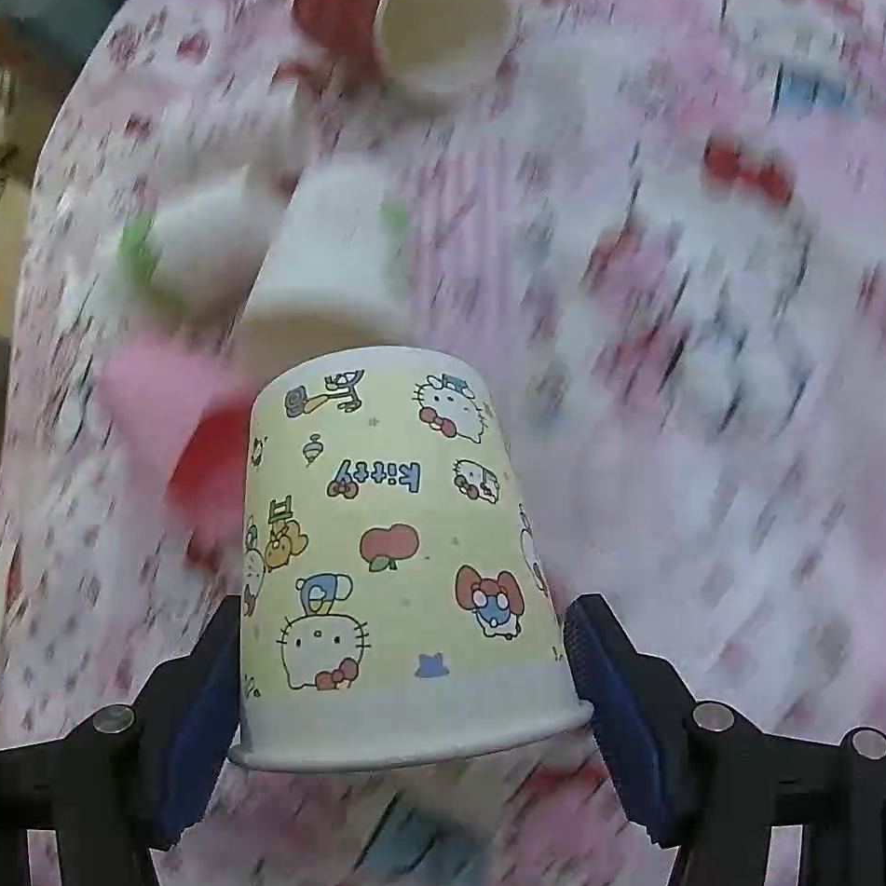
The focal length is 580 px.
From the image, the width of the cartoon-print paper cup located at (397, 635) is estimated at 5.0 centimetres.
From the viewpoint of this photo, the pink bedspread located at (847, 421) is 16.2 centimetres away.
